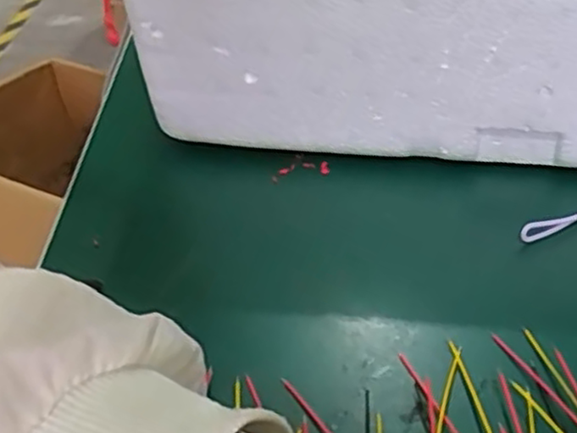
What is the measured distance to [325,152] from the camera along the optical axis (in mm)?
365

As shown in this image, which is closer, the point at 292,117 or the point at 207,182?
the point at 292,117

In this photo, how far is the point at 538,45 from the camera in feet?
0.96

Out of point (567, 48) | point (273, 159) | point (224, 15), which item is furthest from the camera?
point (273, 159)

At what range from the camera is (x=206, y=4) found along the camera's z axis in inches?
12.70

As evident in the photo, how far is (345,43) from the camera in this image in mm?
316

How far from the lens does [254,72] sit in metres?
0.34

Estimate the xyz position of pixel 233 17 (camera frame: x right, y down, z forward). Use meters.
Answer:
(-0.025, -0.095, 0.324)

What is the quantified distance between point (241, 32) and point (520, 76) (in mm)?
136

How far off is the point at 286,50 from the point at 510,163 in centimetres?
13.1

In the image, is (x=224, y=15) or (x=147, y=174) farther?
(x=147, y=174)

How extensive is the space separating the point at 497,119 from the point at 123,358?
209 mm

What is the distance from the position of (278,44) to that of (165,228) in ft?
0.41

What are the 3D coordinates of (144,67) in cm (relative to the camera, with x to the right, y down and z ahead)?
(-7.1, -7.6, 35.8)

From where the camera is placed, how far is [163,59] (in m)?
0.35

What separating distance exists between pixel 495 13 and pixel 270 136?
13.6 cm

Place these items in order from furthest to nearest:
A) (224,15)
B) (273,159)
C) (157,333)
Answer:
(273,159) > (224,15) > (157,333)

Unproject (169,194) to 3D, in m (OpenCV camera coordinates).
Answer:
(-0.064, -0.013, 0.391)

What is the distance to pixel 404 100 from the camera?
329 mm

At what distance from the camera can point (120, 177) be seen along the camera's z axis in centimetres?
38.3

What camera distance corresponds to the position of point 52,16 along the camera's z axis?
2.47 metres

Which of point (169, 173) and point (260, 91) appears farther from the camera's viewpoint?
point (169, 173)

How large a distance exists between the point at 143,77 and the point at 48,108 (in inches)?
46.64
